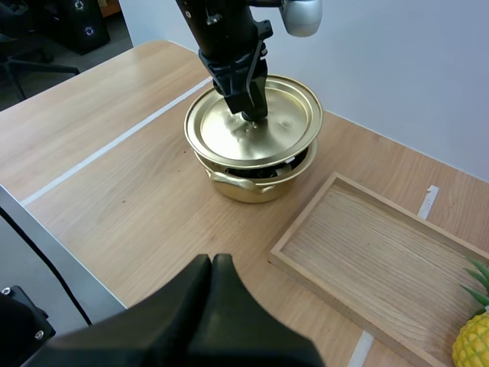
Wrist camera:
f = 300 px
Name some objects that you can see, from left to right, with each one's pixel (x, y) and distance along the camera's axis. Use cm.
gold metal pot: [238, 189]; 37.5 cm
wooden tray: [395, 274]; 34.5 cm

